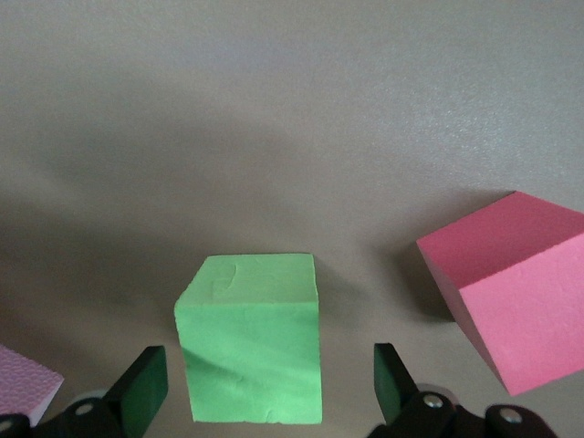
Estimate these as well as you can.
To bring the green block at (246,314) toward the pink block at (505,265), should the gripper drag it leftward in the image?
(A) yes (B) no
B
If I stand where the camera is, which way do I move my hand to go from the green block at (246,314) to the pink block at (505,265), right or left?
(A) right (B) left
A
